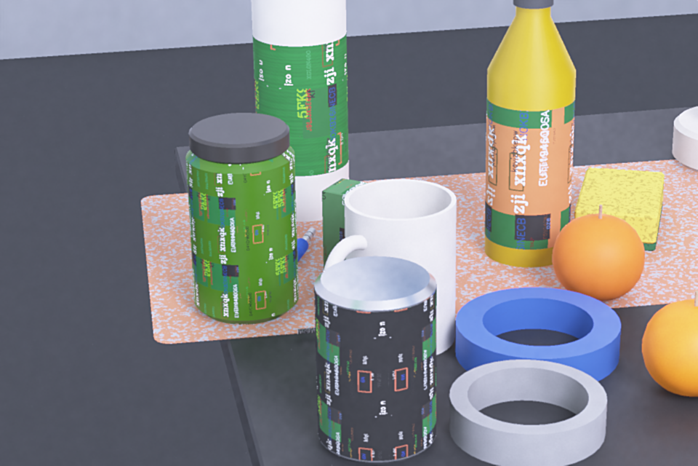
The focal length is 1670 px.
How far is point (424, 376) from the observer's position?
1008 mm

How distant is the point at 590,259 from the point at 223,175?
0.881 ft

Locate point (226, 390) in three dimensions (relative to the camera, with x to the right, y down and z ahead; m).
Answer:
(-0.208, 0.267, 2.836)

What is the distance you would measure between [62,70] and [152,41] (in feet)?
0.97

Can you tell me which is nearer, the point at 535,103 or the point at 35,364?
the point at 535,103

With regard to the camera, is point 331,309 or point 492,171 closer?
point 331,309

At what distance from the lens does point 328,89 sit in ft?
4.41

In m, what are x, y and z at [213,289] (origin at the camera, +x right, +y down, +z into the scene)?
(-0.097, 0.040, 1.193)

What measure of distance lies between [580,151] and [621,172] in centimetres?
13.9

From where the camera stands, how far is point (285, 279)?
119.9 cm

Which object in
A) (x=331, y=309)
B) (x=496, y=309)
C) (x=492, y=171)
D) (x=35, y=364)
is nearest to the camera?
(x=331, y=309)

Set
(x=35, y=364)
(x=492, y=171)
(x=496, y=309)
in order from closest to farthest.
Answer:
1. (x=496, y=309)
2. (x=492, y=171)
3. (x=35, y=364)

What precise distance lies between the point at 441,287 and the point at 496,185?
16.3 cm

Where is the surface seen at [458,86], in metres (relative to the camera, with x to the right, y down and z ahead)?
(0.285, -0.382, 4.361)

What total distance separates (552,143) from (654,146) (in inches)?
12.24

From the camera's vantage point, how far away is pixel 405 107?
4209 mm

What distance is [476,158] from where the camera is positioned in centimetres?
151.4

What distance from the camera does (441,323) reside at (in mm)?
1149

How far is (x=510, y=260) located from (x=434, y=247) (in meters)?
0.18

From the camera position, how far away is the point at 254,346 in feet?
3.85

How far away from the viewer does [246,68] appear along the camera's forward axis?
453.3 centimetres

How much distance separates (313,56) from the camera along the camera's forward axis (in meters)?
1.33

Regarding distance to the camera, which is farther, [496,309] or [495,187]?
[495,187]
